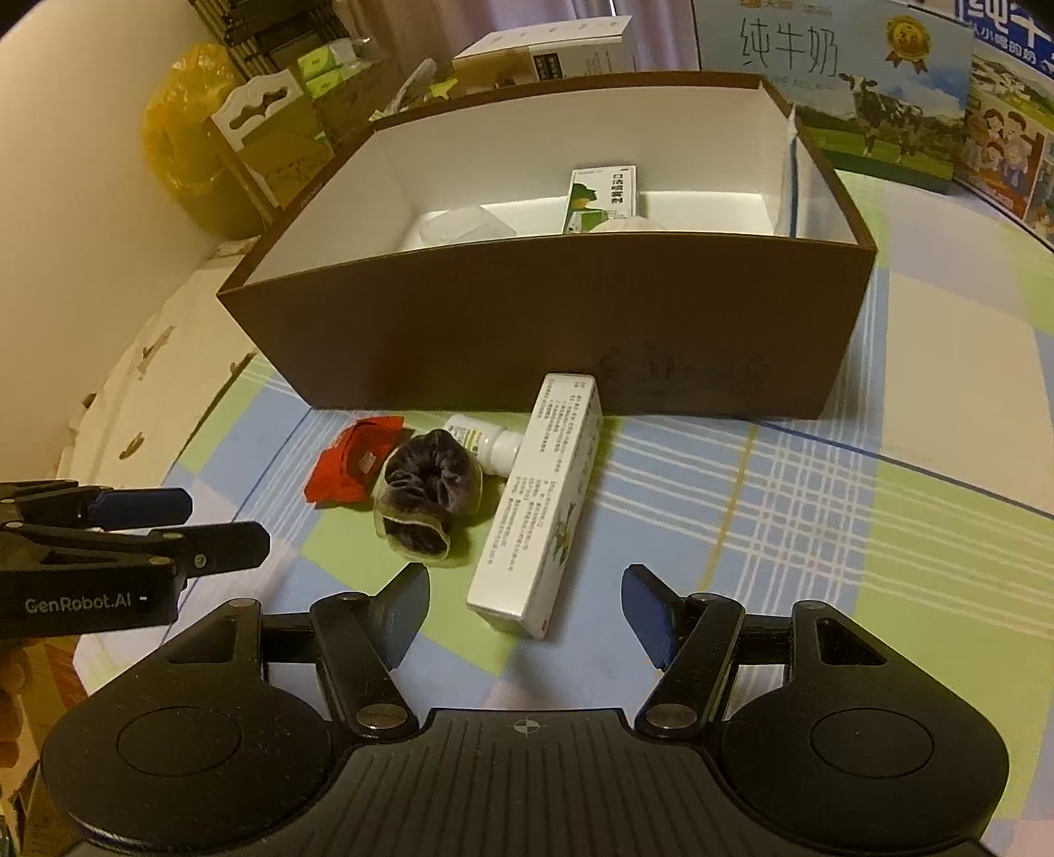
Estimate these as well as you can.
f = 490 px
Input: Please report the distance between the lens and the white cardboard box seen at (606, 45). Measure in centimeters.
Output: 34.4 centimeters
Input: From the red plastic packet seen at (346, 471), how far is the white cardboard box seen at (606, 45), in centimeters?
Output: 44.5 centimeters
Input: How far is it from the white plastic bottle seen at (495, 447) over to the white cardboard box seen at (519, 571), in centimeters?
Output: 7.7 centimeters
